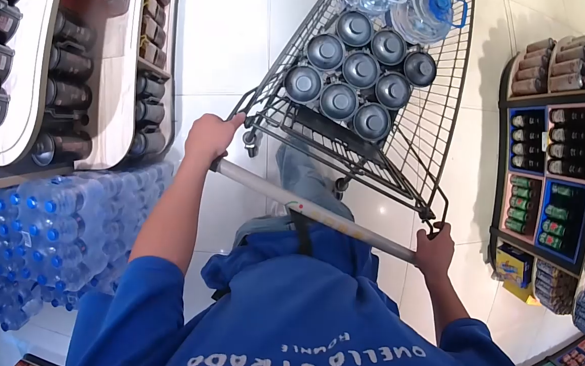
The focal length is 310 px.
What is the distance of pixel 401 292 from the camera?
165.5 cm

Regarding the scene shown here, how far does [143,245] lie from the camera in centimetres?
37.4

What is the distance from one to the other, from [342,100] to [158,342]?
27.09 inches

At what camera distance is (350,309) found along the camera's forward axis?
34.7 cm

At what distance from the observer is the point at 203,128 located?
50.9 cm

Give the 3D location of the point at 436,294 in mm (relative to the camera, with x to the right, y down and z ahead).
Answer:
(277, 216, 526)

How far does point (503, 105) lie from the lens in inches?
57.84

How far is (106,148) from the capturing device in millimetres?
924

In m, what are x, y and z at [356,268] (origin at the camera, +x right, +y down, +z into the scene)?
(0.128, 0.171, 0.599)

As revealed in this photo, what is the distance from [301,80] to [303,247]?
1.416 ft

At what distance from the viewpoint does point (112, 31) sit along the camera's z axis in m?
0.862

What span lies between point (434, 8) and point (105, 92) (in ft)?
3.454

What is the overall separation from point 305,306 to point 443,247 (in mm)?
365

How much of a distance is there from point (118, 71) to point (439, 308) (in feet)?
3.688

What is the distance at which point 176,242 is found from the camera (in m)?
0.391

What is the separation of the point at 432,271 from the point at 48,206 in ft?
2.789

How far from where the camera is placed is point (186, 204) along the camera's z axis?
1.373ft

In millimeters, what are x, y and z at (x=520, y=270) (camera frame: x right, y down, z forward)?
(1267, 504, 1343)
